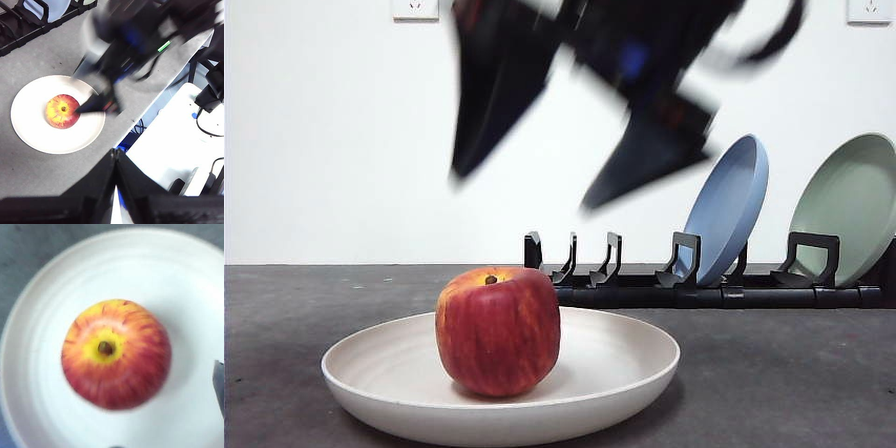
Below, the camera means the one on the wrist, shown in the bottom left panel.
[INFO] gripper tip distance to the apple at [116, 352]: 1.7 in
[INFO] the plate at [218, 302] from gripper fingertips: 5.4 in
